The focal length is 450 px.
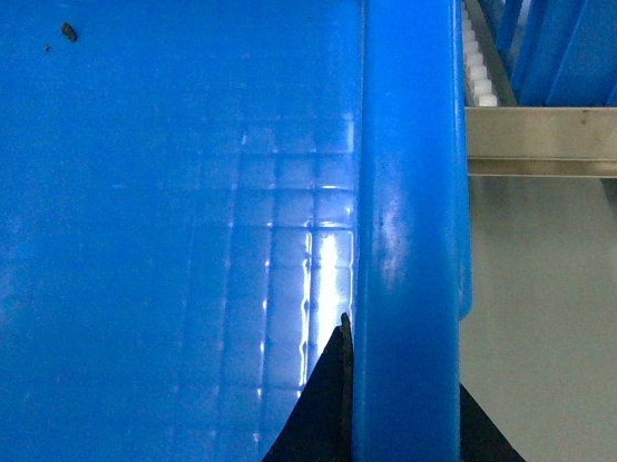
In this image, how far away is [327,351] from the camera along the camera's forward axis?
81 mm

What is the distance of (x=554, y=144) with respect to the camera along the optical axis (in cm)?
51.0

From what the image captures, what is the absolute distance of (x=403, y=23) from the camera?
0.252 ft

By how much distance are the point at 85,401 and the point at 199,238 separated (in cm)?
9.7

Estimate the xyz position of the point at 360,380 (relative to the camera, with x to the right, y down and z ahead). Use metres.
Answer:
(0.008, 0.022, 0.067)

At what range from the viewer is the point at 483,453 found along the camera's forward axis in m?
0.061

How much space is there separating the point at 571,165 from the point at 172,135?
1.605 ft

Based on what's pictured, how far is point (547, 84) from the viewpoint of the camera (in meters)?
0.509

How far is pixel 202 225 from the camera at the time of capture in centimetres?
24.3

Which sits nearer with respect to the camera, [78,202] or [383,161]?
[383,161]

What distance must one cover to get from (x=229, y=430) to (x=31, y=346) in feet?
0.369

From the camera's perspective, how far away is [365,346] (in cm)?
6.7

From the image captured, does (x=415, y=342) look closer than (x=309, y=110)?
Yes

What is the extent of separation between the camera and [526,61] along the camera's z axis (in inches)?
19.31

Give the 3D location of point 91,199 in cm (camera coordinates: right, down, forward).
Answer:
(-12.0, -1.7, 25.2)

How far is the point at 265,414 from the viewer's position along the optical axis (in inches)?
8.34

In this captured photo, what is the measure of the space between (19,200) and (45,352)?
3.44 inches

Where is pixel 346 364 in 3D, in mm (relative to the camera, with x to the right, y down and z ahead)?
(7, 23, 76)

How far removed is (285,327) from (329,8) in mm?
184

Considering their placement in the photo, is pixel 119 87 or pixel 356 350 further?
pixel 119 87

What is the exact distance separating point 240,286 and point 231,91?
0.114 meters
